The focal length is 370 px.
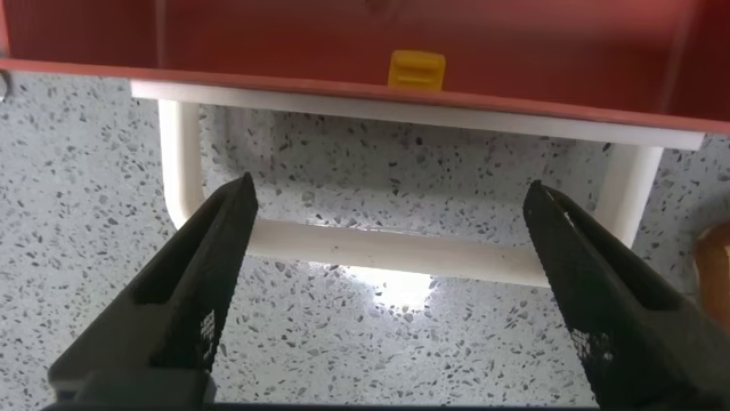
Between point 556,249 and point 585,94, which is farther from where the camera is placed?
point 585,94

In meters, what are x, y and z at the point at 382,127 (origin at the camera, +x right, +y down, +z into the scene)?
(0.008, -0.033, 0.151)

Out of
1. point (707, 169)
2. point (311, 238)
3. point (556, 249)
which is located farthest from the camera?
point (707, 169)

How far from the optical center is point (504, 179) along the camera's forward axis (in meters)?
0.155

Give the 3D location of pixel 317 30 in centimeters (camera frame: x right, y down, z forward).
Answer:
(-1.6, -6.6, 13.6)

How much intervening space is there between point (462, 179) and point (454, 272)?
0.153 ft

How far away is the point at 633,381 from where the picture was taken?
69 mm

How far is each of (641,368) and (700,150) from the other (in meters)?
0.129

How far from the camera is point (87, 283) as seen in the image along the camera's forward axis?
17.9 centimetres

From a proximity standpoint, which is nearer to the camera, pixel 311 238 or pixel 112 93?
pixel 311 238

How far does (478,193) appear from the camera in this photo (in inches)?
6.18

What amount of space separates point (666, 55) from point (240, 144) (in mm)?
167

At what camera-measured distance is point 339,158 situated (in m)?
0.156

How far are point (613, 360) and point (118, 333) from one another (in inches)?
3.75

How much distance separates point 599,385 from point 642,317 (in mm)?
20

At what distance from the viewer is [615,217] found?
0.419ft

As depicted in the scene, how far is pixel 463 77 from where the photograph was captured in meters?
0.138

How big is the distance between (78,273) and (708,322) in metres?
0.230

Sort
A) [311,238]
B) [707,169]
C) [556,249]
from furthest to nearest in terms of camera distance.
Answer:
[707,169]
[311,238]
[556,249]

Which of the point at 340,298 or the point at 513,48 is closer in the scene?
the point at 513,48

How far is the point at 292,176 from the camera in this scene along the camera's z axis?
6.26 inches

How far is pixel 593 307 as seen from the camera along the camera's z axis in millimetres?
82

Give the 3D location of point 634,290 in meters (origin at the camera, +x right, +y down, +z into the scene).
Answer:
(0.058, 0.017, 0.078)
